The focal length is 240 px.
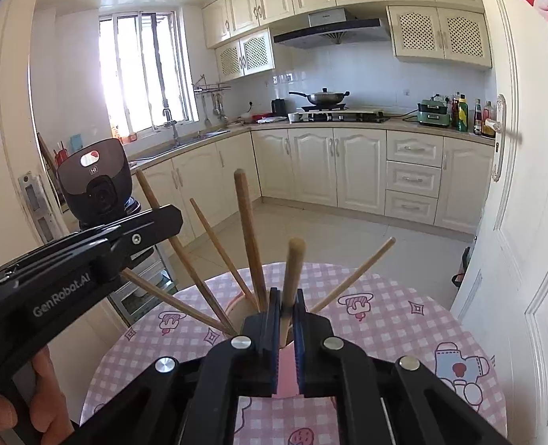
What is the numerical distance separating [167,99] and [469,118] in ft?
8.35

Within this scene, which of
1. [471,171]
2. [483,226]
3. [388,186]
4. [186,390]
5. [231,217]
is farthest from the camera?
[231,217]

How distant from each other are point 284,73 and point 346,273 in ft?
7.79

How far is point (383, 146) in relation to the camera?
1496 millimetres

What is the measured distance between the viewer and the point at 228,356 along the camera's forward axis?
0.223ft

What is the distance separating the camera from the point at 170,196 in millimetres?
1572

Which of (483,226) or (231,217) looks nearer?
(483,226)

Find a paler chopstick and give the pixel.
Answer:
(291,281)

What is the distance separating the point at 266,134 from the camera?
2.02m

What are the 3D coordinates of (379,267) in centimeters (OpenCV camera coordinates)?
(62.9, 26.3, 135.2)

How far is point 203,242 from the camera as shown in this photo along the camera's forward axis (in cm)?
190.6

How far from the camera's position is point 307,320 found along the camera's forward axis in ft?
0.30

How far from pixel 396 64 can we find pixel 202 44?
6.250ft

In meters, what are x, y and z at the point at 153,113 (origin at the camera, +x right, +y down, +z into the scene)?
(-1.117, -1.020, 1.914)

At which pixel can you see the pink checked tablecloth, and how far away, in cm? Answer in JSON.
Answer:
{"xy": [384, 333], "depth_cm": 27.1}

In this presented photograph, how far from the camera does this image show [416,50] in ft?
3.87

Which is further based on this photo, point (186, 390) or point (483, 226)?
point (483, 226)

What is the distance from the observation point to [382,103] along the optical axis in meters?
1.77

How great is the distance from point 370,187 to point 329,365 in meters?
1.81
